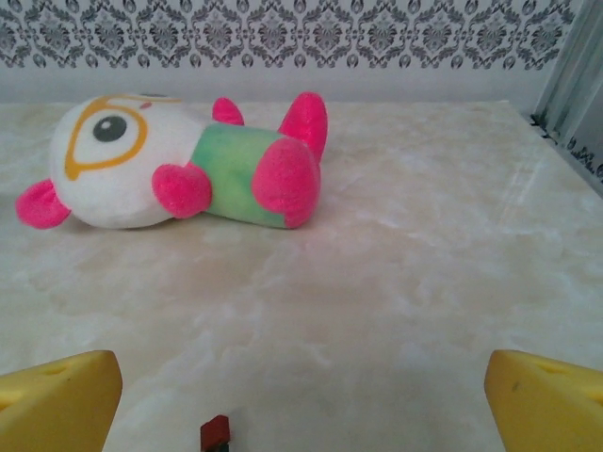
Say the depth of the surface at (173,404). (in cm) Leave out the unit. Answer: 18.0
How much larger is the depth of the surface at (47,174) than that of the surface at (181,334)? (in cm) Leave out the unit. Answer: 11.7
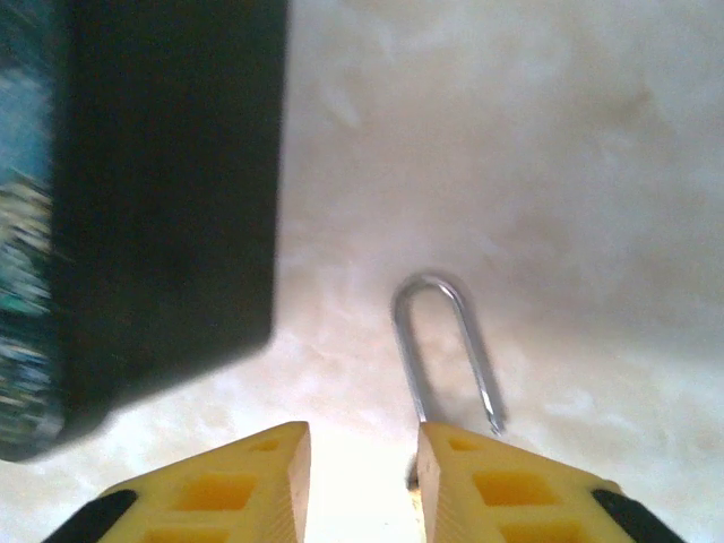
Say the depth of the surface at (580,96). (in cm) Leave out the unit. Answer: 12.8
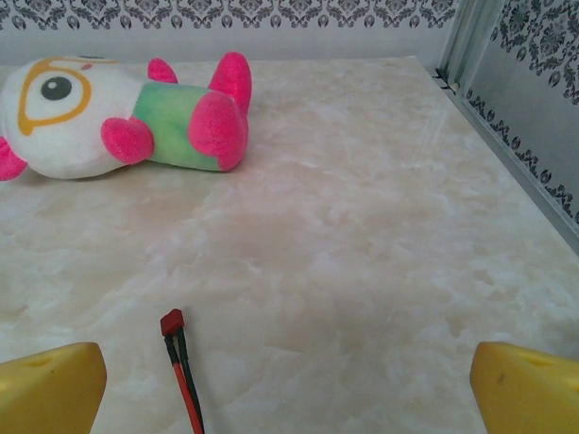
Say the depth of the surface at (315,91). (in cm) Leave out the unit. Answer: 42.6
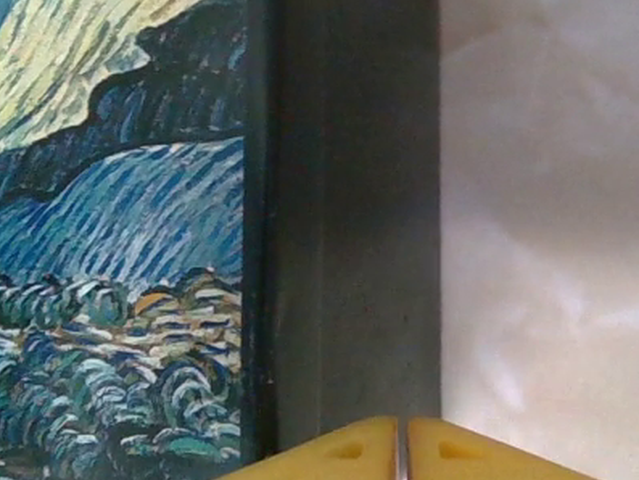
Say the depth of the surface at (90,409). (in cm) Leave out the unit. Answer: 10.1
